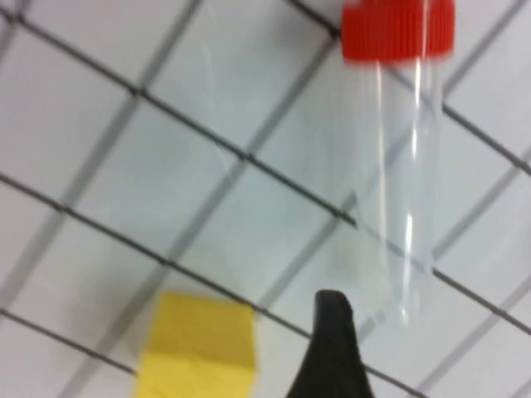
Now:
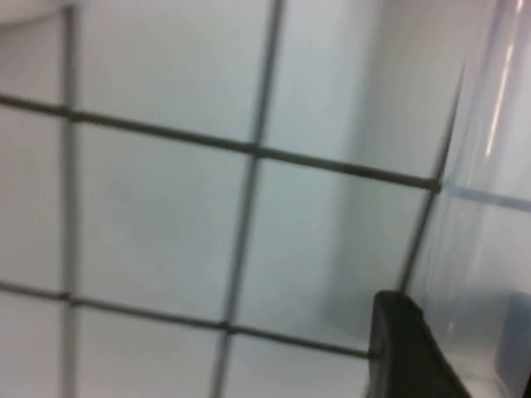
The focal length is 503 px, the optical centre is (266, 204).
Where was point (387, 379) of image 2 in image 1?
on the gripper
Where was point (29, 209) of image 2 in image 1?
[144, 19]
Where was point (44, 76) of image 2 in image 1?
out of view
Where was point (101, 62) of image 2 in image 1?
out of view
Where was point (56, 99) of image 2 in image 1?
out of view
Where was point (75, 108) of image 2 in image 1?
out of view
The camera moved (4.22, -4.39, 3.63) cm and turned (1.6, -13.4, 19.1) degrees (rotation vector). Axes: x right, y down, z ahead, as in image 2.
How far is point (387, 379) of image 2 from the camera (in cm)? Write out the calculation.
Same point in image 1: it moves with the camera, so can't triangulate
Depth by eye ≈ 7.9 cm
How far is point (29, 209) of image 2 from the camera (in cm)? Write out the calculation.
Same point in image 1: (144, 19)
Lens distortion: small
Corrected for the turn = (144, 19) rotated by (-1.6, 13.4, -19.1) degrees = (214, 70)
Shift in x = 214 − 29 = 185 px
Pixels from centre = 214 − 266 = -52 px
Depth = (focal length × move right − pixels from centre × move ahead) ÷ shift = (503 × 4.22 − (-52) × 3.63) ÷ 185 = (2122.66 − (-188.76)) ÷ 185 = 2311.42 ÷ 185 = 12.5 cm
